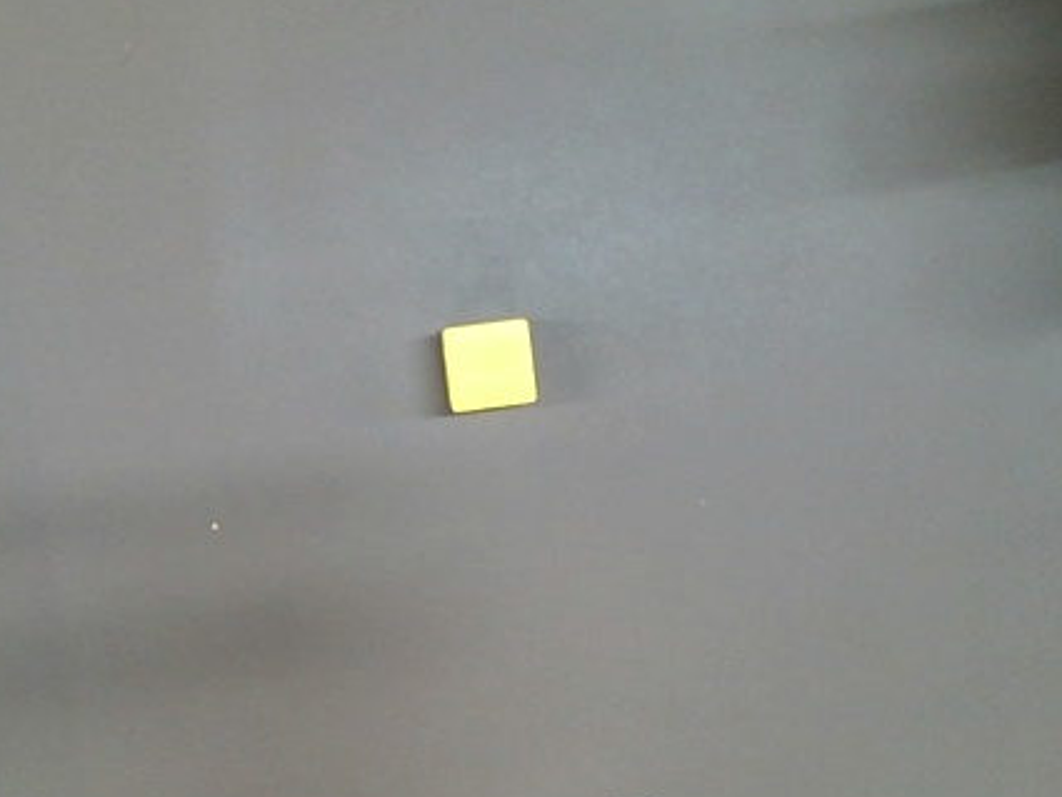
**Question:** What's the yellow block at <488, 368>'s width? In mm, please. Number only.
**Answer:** 56

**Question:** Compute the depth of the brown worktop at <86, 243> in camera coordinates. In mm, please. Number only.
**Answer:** 598

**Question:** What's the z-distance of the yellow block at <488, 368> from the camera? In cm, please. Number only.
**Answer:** 56.9

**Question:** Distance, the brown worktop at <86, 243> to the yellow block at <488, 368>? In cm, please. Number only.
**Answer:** 26.1

